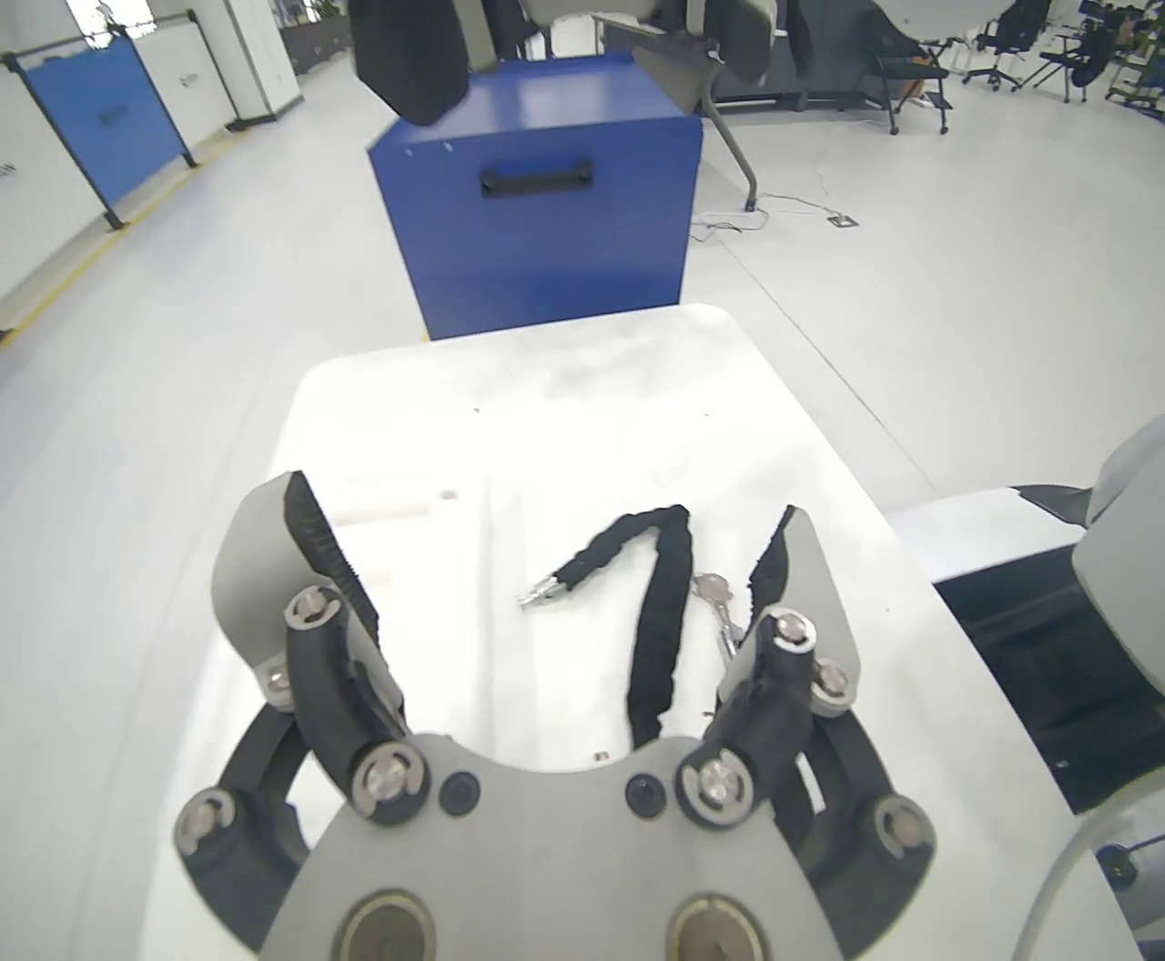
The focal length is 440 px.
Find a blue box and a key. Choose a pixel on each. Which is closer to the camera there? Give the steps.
Blue box: pixel (536, 227), depth: about 57.1 cm
Key: pixel (714, 588), depth: about 35.3 cm
Compare the depths: 35.3 < 57.1
Closer to the camera: key
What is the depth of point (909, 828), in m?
0.061
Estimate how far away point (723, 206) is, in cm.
226.4
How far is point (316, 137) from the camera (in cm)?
373.1
